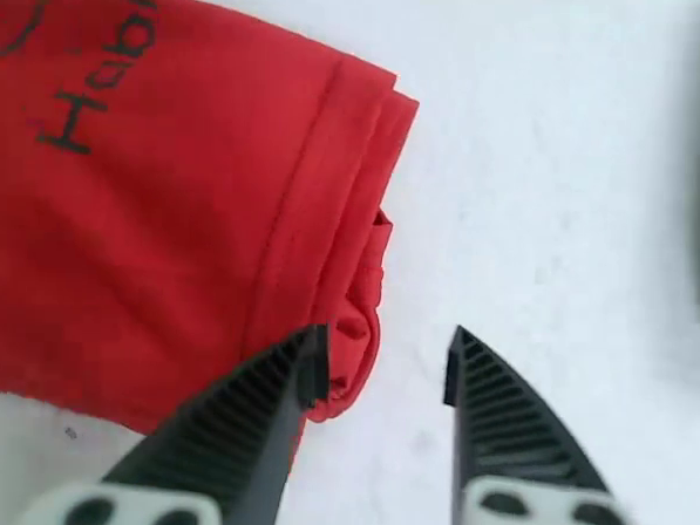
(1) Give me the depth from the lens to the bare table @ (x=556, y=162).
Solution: Looks like 7.0 inches.
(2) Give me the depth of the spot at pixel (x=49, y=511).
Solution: Looks like 2.8 inches.
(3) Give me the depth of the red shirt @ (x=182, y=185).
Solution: Looks like 6.0 inches.
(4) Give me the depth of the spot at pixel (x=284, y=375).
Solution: Looks like 4.5 inches.
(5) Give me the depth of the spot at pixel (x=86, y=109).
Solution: Looks like 6.3 inches.
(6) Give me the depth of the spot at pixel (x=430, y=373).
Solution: Looks like 7.1 inches.
